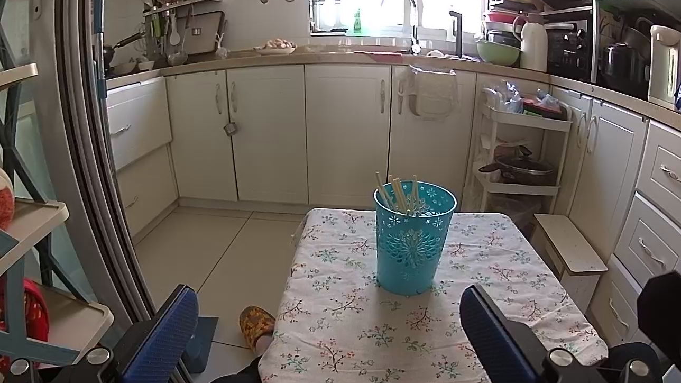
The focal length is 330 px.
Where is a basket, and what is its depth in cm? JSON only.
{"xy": [410, 243], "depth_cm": 46.0}
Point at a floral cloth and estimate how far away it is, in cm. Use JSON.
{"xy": [348, 340], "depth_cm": 42.4}
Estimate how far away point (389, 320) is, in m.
0.46
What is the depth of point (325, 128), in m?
1.41
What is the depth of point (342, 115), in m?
1.38
